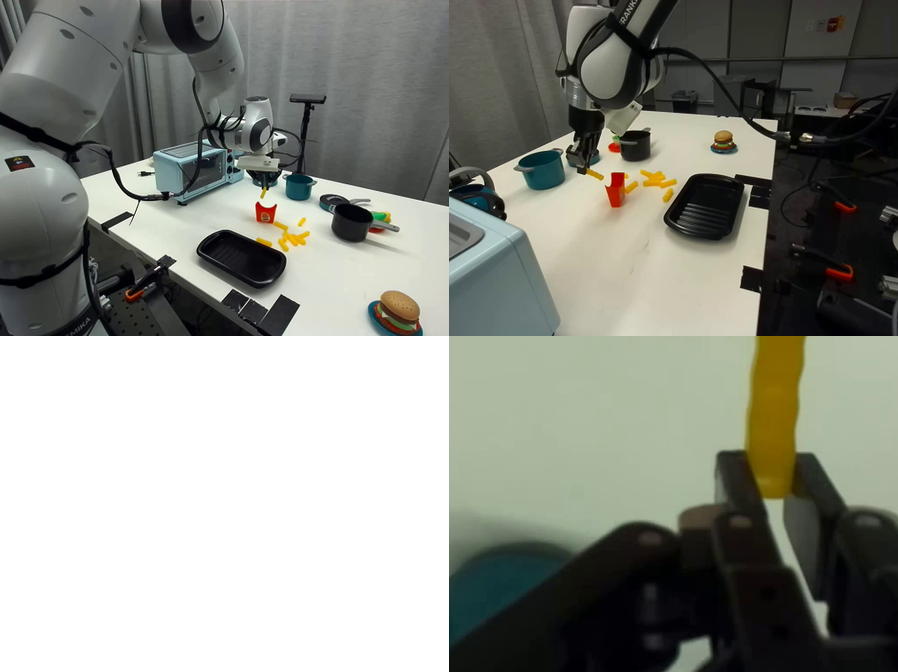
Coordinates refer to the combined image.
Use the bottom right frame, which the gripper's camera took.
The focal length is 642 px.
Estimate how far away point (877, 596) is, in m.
0.10
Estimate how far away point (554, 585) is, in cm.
10.7
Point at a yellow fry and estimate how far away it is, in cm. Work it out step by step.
Location: (777, 371)
Edges: (750, 390), (798, 396)
Size in the image = sqrt((798 - 750)^2 + (396 - 390)^2) = 48 px
True size ≈ 1.2 cm
Depth = focal length * true size / size in the image = 642 * 1.2 / 48 = 16.1 cm
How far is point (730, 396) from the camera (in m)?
0.28
